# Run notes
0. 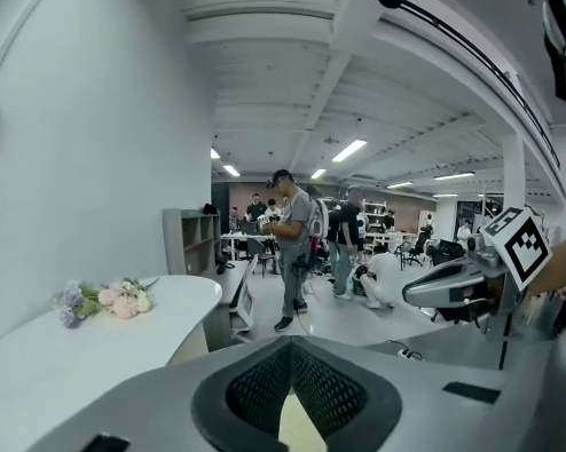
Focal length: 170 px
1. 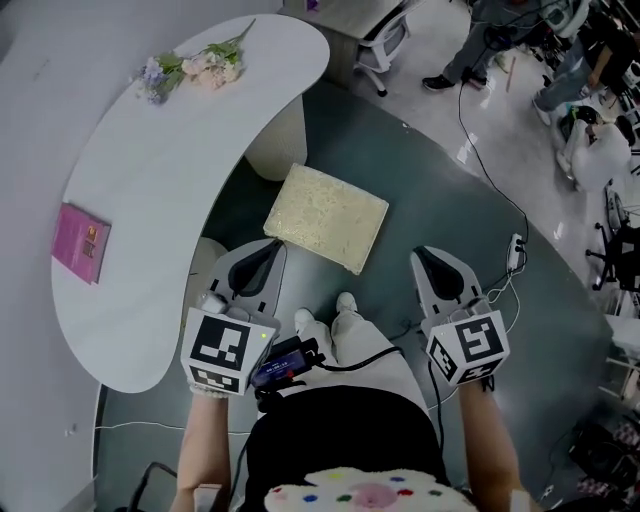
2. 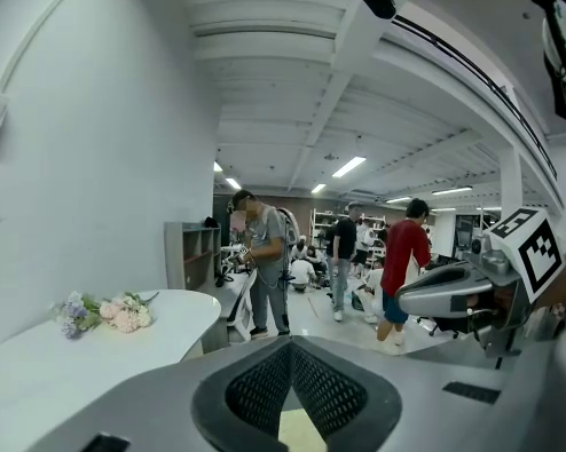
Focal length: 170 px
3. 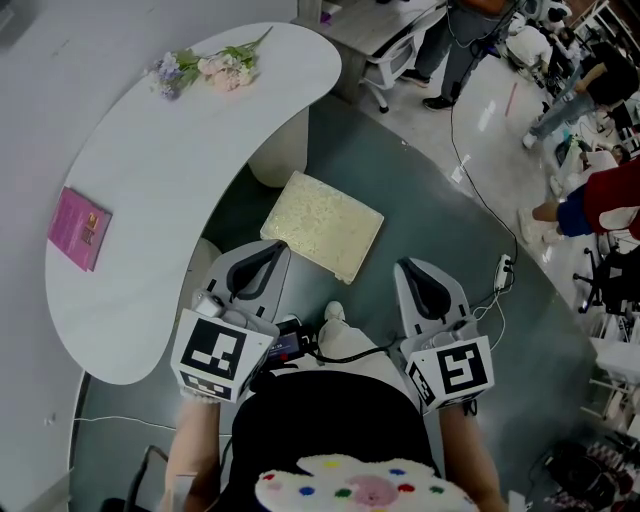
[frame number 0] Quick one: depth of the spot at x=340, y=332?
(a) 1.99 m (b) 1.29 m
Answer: (a)
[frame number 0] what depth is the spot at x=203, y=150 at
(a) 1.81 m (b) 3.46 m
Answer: (a)
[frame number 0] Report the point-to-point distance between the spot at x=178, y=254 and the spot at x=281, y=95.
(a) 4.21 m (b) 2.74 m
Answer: (b)
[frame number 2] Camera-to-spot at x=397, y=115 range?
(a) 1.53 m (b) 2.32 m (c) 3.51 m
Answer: (b)
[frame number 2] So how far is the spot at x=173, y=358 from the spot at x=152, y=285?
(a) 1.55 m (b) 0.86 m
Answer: (b)
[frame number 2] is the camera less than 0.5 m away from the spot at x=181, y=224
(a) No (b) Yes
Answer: (a)
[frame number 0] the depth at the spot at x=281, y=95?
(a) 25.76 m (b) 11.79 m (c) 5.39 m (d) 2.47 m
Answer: (d)
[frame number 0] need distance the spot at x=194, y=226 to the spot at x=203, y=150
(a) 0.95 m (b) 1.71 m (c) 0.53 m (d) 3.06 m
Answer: (a)
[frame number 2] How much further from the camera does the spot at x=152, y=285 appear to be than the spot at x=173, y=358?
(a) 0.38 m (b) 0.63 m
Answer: (b)
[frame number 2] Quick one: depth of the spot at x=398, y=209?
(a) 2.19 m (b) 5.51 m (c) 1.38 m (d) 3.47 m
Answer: (b)
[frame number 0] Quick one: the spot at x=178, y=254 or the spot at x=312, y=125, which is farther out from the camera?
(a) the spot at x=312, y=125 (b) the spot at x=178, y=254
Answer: (a)
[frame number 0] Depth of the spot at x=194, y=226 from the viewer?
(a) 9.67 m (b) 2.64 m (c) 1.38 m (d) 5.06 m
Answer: (c)
